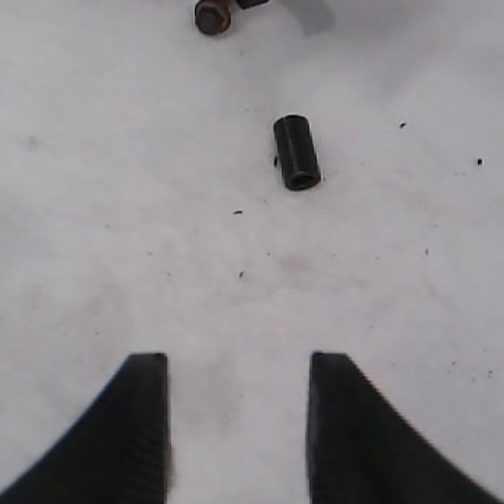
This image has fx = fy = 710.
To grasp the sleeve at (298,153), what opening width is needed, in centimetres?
1.9cm
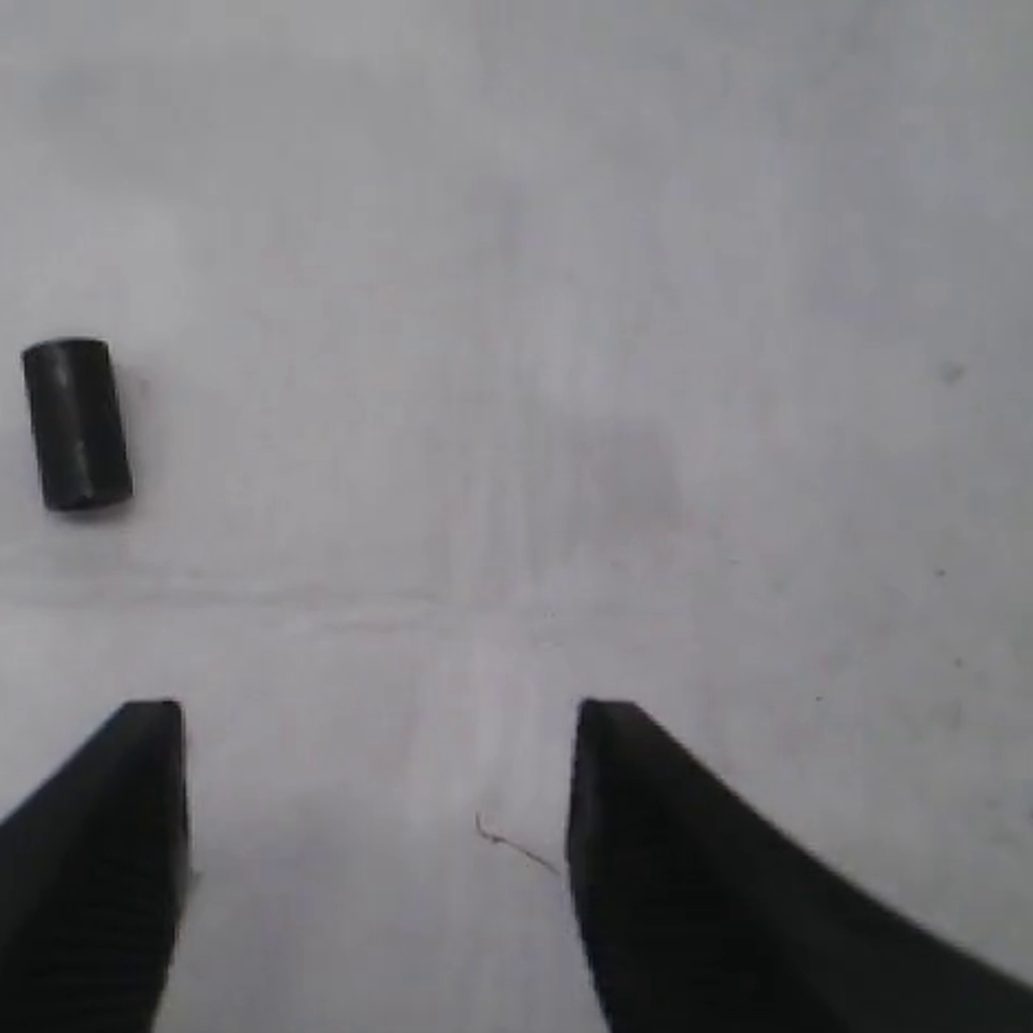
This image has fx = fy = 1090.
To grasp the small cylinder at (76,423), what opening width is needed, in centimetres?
1.8cm
